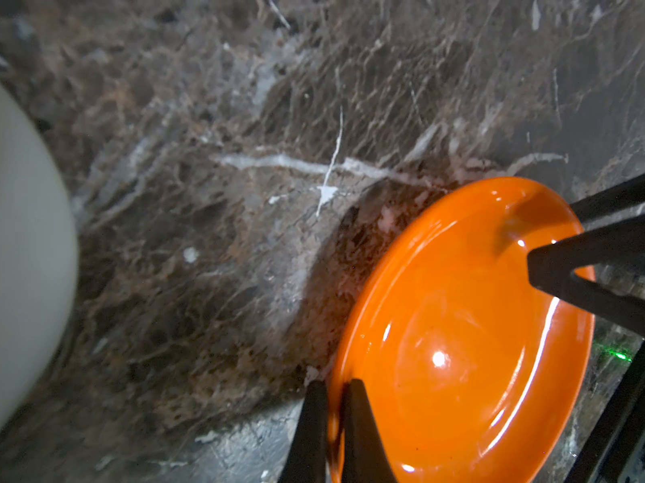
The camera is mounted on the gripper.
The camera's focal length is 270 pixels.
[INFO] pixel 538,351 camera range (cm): 13.6
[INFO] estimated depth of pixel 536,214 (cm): 11.6
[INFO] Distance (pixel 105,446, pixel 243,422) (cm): 3.8
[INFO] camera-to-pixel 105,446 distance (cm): 8.0
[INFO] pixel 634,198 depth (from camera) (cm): 11.2
